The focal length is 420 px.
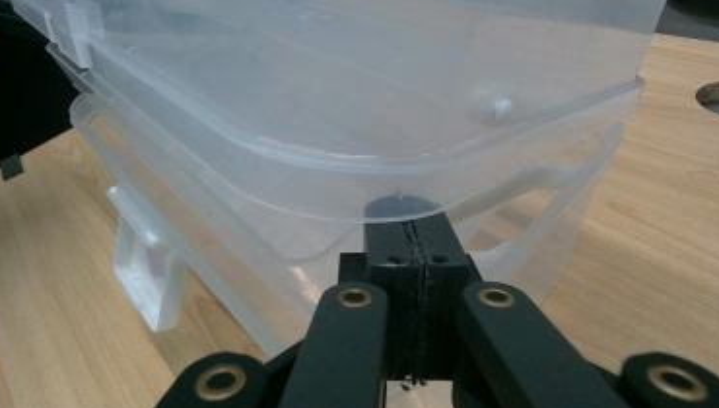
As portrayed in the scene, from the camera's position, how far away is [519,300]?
2.89 inches

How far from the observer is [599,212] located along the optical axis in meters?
0.278

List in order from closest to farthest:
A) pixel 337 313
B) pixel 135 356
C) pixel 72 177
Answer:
pixel 337 313 < pixel 135 356 < pixel 72 177

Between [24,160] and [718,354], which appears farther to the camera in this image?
[24,160]

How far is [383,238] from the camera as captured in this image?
0.311 feet

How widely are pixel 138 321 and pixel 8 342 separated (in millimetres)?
97

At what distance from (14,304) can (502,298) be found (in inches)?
15.08

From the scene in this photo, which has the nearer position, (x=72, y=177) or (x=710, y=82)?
(x=710, y=82)

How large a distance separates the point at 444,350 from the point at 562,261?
18.5cm

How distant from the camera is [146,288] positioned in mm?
229

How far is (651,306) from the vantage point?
22.8cm

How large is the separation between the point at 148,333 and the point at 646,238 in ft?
1.058

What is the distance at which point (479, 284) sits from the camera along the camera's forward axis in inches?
3.09

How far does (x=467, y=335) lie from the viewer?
7.2cm

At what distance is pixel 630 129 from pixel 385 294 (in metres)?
0.335

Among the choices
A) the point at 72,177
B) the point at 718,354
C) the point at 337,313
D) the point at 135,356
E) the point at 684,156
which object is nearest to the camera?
the point at 337,313

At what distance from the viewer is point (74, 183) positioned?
0.422 meters

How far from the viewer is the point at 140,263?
24.0cm

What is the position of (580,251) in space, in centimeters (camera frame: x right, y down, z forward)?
(13.7, 3.0, 26.0)

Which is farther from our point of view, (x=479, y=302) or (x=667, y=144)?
(x=667, y=144)

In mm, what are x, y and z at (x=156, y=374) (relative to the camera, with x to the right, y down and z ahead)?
(-123, 103, 256)

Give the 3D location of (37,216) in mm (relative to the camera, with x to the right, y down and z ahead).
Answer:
(-301, 12, 395)

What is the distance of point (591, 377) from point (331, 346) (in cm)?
3.5
